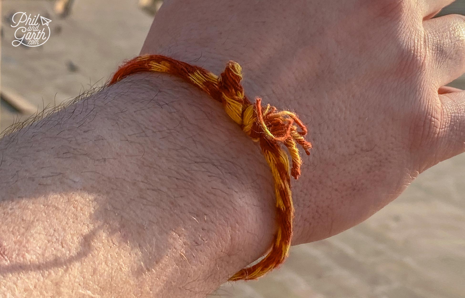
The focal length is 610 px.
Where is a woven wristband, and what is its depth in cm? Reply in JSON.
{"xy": [253, 127], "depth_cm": 16.5}
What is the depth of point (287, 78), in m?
0.18
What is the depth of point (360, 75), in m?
0.19
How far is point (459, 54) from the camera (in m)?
0.20
